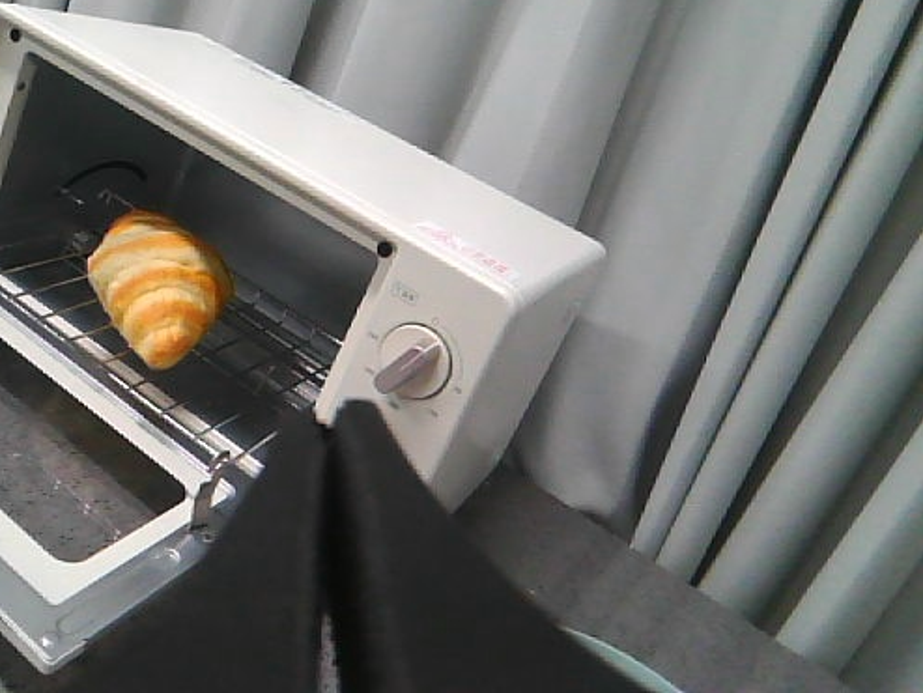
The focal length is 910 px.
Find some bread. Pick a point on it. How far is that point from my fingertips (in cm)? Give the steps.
Where the fingertips would meet: at (339, 473), depth: about 11.7 cm
Bread: at (159, 281), depth: about 51.1 cm
Forward = object depth - fingertip depth = 51.1 - 11.7 = 39.4 cm
Right of the fingertips: about -9.8 cm
Down from the fingertips: about -0.1 cm
Distance = sqrt(forward^2 + right^2 + down^2) = sqrt(39.4^2 + (-9.8)^2 + (-0.1)^2) = 40.6 cm
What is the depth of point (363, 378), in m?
0.47
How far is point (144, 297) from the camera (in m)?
0.51
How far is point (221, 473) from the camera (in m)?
0.50
